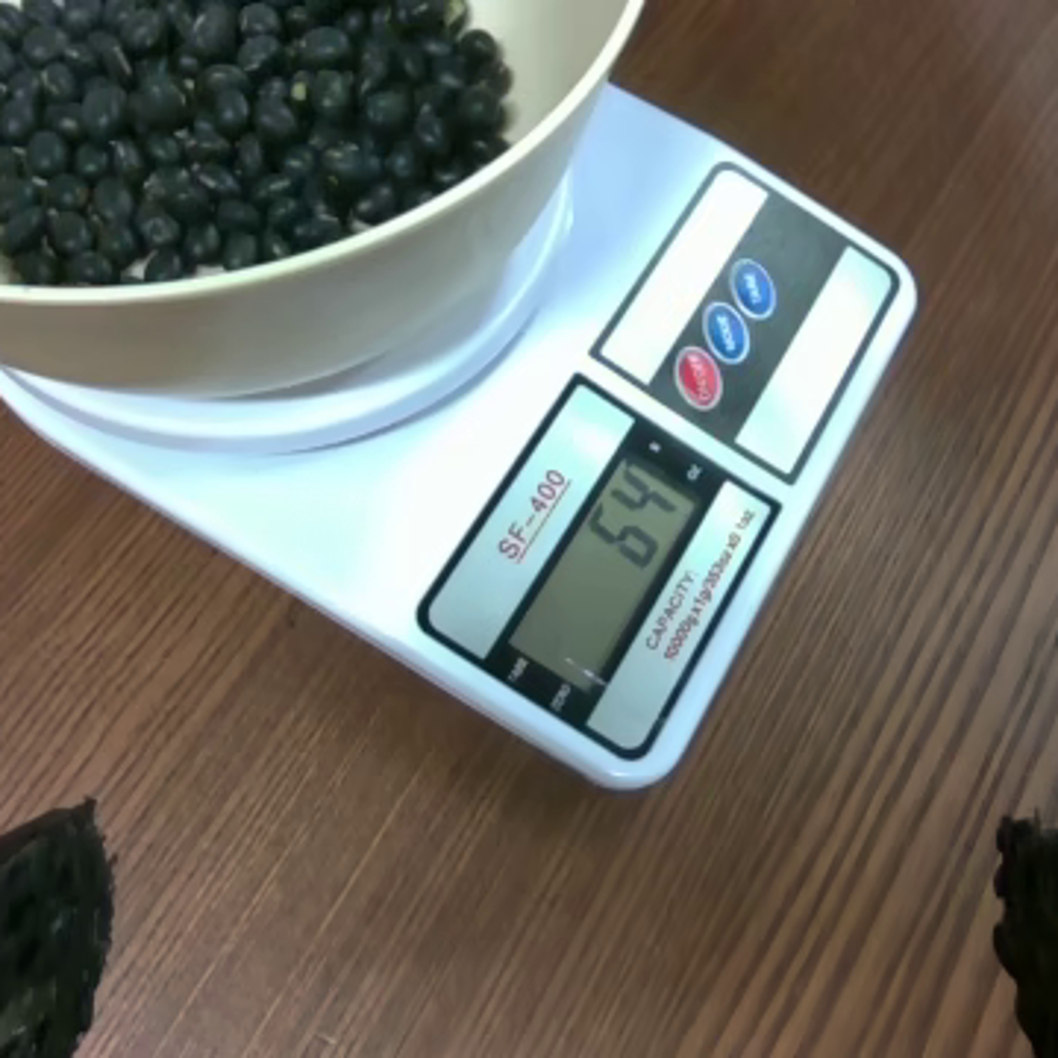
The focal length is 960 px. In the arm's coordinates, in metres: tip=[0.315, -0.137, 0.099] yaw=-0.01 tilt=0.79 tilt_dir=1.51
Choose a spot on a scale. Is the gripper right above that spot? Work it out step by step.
Scale: at (530, 495)
Spot straight below the gripper: (541, 868)
Offset right in the image ≈ -0.005 m
Offset up in the image ≈ 0.076 m
Image right, in the arm's axes = (cos(yaw), sin(yaw)) = (cos(-0.01), sin(-0.01)) = (1.000, -0.010)
Image up, in the arm's axes = (-sin(yaw), cos(yaw)) = (0.010, 1.000)
Move = offset right * image right + offset up * image up = -0.005 * (1.000, -0.010) + 0.076 * (0.010, 1.000) = (-0.004, 0.076) m
New position = tip + move = (0.315, -0.137) + (-0.004, 0.076) = (0.311, -0.061) m
Length of the move = sqrt((-0.004)^2 + 0.076^2) = 0.076 m
Lined up (within 0.02 m)? 0.076 >= 0.02, so no
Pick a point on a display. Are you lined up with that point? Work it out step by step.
Display: at (589, 601)
Spot straight below the gripper: (541, 868)
Offset right in the image ≈ 0.008 m
Offset up in the image ≈ 0.054 m
Image right, in the arm's axes = (cos(yaw), sin(yaw)) = (cos(-0.01), sin(-0.01)) = (1.000, -0.010)
Image up, in the arm's axes = (-sin(yaw), cos(yaw)) = (0.010, 1.000)
Move = offset right * image right + offset up * image up = 0.008 * (1.000, -0.010) + 0.054 * (0.010, 1.000) = (0.009, 0.054) m
New position = tip + move = (0.315, -0.137) + (0.009, 0.054) = (0.324, -0.083) m
Length of the move = sqrt(0.009^2 + 0.054^2) = 0.055 m
Lined up (within 0.02 m)? 0.055 >= 0.02, so no
